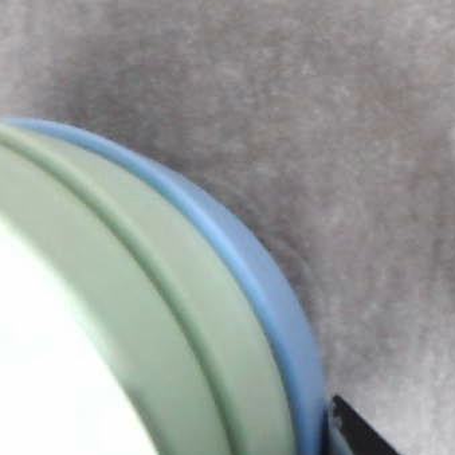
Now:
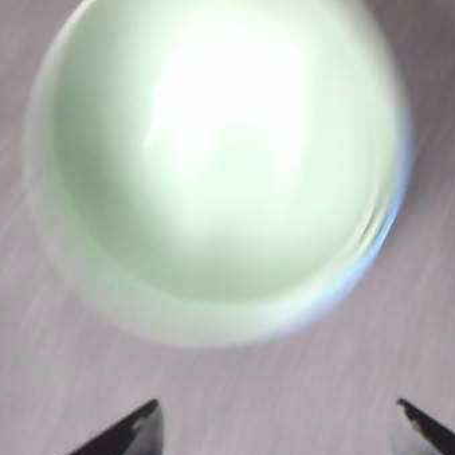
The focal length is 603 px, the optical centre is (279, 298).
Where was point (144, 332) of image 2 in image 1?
out of view
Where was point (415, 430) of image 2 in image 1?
on the gripper
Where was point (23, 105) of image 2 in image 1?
out of view
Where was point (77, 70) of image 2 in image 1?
out of view
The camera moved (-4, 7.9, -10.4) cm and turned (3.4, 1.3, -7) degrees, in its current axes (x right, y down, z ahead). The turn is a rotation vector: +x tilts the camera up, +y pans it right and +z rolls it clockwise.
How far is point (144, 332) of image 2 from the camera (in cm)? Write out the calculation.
In image 1: out of view, so can't triangulate
Depth ≈ 31.3 cm
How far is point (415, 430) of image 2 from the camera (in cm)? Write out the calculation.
In image 1: it moves with the camera, so can't triangulate
Depth ≈ 11.5 cm
